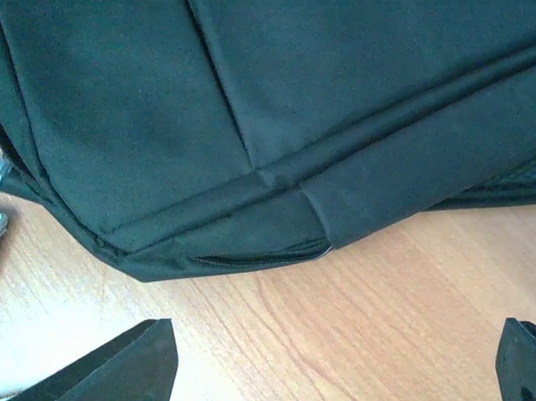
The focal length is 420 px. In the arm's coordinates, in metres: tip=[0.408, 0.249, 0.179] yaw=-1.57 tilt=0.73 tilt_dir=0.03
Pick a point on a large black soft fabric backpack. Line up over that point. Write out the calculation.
Large black soft fabric backpack: pixel (225, 105)
Going straight down, the gripper lands at: (344, 326)
Gap right in the picture ≈ -0.067 m
Gap up in the picture ≈ 0.120 m
Picture right, in the arm's axes = (cos(yaw), sin(yaw)) = (cos(-1.57), sin(-1.57)) = (0.001, -1.000)
Picture up, in the arm's axes = (-sin(yaw), cos(yaw)) = (1.000, 0.001)
Move = gap right * picture right + gap up * picture up = -0.067 * (0.001, -1.000) + 0.120 * (1.000, 0.001) = (0.120, 0.067) m
Target = tip + move = (0.408, 0.249) + (0.120, 0.067) = (0.528, 0.316) m
Length of the move = sqrt(0.120^2 + 0.067^2) = 0.137 m
Lined up already (within 0.02 m)? 0.137 >= 0.02, so no
